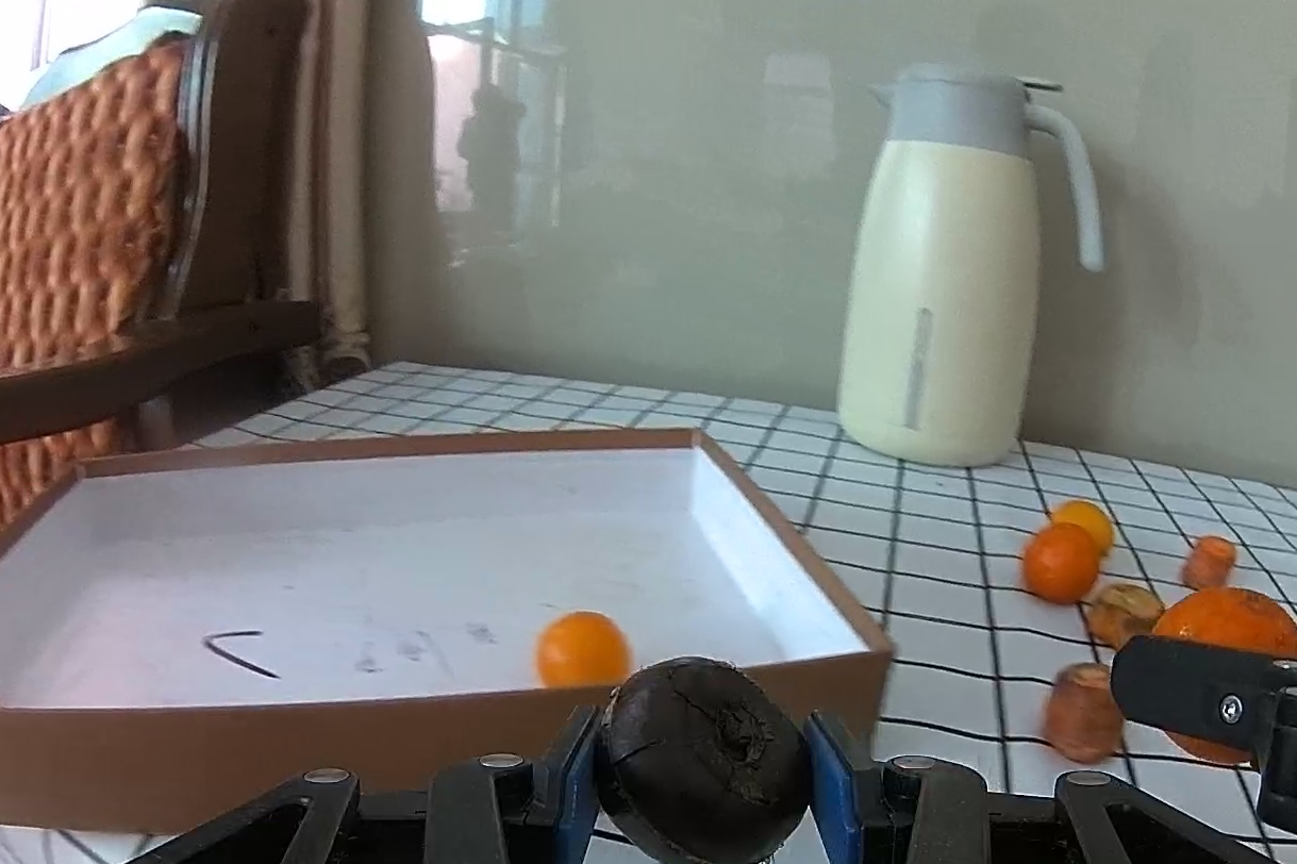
Imagine walking toward the camera from a point far beyond both objects along its line of sight. Which would you reach second, the cream thermos jug or the dark wrinkled round fruit at (704, 778)?
a: the dark wrinkled round fruit
b: the cream thermos jug
=> a
With image rows numbered from the top starting at zero, is the row number of the cream thermos jug smaller than that of the dark wrinkled round fruit at (704, 778)?
a: no
b: yes
=> b
If your gaze crosses the photo side to side and lands on the dark wrinkled round fruit at (704, 778) later than the cream thermos jug, which edge is it heading toward, right or left?
a: left
b: right
=> a
To shift a zoomed-in viewing window from the cream thermos jug over to the dark wrinkled round fruit at (704, 778), would the window move right or left?
a: right
b: left
=> b
Of the statements the cream thermos jug is nearer or the dark wrinkled round fruit at (704, 778) is nearer, regarding closeness to the lens, which one is an error?
a: the dark wrinkled round fruit is nearer
b: the cream thermos jug is nearer
=> b
Moving the shallow brown box at (385, 586) which way, left or right, would make it more off-centre in the picture?
a: left
b: right
=> a
